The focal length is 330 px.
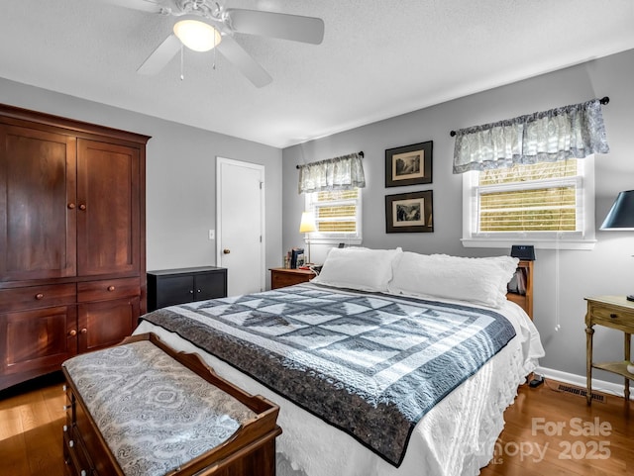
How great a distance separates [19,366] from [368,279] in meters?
2.72

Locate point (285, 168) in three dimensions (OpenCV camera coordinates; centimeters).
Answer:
(-46, -103, 486)

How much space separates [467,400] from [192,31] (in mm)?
2158

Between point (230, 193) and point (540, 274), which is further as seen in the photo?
point (230, 193)

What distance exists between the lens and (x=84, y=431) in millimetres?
1429

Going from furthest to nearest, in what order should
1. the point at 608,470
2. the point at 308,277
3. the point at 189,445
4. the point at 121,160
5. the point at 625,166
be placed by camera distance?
the point at 308,277 > the point at 121,160 > the point at 625,166 > the point at 608,470 > the point at 189,445

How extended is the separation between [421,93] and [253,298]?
237cm

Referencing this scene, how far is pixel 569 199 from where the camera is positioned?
2.57m

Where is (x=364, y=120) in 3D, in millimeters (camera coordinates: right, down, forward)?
(535, -1340, 3732)

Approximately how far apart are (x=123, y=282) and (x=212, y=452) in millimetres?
2410

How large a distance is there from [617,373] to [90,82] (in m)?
4.49

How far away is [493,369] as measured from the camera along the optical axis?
65.1 inches

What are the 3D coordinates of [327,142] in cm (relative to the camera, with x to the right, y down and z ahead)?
(14, -124, 429)

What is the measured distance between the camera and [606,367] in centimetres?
220

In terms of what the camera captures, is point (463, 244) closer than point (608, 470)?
No

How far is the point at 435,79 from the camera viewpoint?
2.77m

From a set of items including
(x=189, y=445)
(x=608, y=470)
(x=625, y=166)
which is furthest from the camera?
(x=625, y=166)

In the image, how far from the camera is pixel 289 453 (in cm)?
119

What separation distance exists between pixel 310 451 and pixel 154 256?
304cm

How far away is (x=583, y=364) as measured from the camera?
2516 mm

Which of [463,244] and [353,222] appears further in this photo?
[353,222]

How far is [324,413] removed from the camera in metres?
1.12

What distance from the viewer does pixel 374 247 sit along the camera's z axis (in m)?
3.80
